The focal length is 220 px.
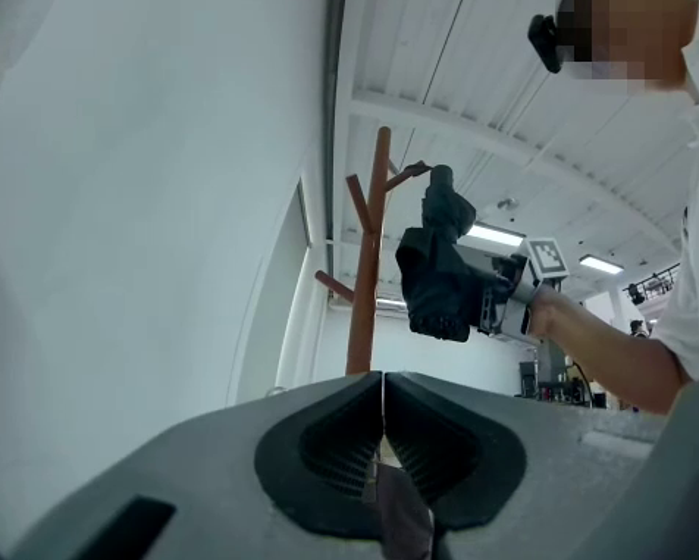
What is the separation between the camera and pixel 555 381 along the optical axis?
3.824m

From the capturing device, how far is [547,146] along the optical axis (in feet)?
3.455

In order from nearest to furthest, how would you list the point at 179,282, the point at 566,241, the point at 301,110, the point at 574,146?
the point at 179,282 < the point at 301,110 < the point at 574,146 < the point at 566,241

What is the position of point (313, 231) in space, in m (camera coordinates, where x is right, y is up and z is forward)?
(-0.426, 0.562, 2.554)

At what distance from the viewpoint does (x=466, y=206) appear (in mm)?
289

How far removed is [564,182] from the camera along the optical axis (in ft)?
4.130

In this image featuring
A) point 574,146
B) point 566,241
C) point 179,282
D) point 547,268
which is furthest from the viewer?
point 566,241

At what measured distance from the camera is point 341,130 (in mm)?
1389

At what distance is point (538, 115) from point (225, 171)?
6.570ft

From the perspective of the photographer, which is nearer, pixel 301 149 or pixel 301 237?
pixel 301 149

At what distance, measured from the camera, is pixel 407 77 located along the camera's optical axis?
3.617 ft

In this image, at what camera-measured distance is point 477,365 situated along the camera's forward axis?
202.77 inches

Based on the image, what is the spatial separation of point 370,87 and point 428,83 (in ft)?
1.307

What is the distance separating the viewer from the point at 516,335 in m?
0.224

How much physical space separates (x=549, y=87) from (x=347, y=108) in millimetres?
1430

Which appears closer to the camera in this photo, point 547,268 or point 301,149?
point 547,268

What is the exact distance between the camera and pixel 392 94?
4.070 ft

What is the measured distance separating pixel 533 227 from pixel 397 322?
12.912ft

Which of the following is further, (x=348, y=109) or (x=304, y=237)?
(x=304, y=237)

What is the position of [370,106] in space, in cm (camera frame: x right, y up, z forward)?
(10.6, 111.1, 118.3)

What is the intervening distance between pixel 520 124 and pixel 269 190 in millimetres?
1823

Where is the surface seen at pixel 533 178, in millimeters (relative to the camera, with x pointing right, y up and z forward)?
(1718, 956, 1534)

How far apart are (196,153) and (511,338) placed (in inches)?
27.20
